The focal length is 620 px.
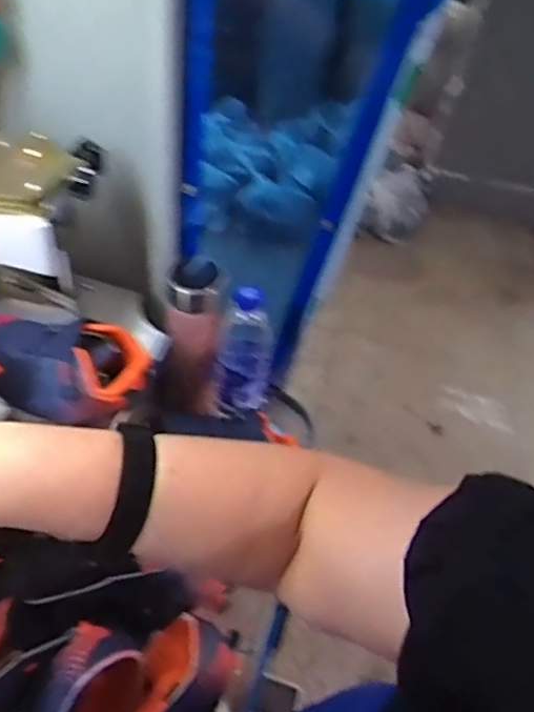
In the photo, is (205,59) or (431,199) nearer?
(205,59)

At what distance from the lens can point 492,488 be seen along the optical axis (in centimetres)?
31.0

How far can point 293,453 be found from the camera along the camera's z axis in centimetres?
40.5

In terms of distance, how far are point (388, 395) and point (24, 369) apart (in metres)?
1.626

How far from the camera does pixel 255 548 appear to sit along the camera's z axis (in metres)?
0.365

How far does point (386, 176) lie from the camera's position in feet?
8.535

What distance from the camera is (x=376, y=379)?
2.047m

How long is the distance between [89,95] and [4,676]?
1.743ft

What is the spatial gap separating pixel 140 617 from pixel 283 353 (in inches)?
14.01

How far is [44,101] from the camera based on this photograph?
62.2 cm

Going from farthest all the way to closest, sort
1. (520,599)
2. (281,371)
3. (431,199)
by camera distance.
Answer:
(431,199), (281,371), (520,599)

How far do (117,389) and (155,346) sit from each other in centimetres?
13.4

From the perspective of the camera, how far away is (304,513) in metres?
0.369

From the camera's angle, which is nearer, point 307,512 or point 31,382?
point 307,512

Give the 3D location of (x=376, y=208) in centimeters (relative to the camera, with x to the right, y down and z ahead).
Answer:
(45.4, -61.2, 256.9)

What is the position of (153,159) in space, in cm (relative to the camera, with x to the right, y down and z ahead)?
(-11.5, -20.0, 62.0)

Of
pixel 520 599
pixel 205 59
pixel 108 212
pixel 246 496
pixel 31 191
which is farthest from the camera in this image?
pixel 108 212

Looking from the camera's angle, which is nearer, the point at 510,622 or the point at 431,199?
the point at 510,622

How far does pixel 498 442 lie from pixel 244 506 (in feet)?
5.639

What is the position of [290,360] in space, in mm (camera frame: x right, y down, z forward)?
(30, 5, 809)

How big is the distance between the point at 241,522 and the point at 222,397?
0.404 metres

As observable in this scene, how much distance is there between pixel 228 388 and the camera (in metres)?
0.747

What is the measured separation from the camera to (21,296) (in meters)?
0.632
